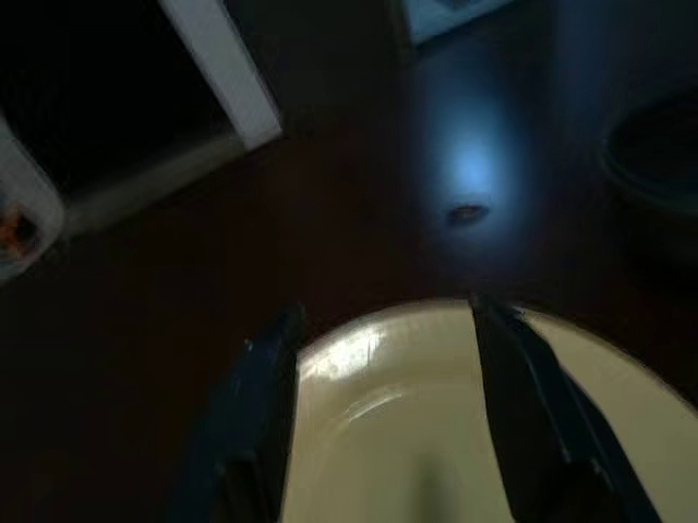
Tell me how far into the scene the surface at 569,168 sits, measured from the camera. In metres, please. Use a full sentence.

The surface at 569,168 sits 0.261 metres from the camera.

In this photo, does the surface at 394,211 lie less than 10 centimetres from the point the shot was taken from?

no

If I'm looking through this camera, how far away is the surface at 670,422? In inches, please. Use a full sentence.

The range from the camera to the surface at 670,422 is 5.7 inches.

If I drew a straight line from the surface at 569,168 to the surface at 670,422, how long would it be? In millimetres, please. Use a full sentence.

The Euclidean distance from the surface at 569,168 to the surface at 670,422 measures 160 millimetres.

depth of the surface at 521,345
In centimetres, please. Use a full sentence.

The surface at 521,345 lies at roughly 8.1 centimetres from the camera.

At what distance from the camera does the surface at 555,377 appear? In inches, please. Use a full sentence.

The surface at 555,377 lies at roughly 2.9 inches from the camera.

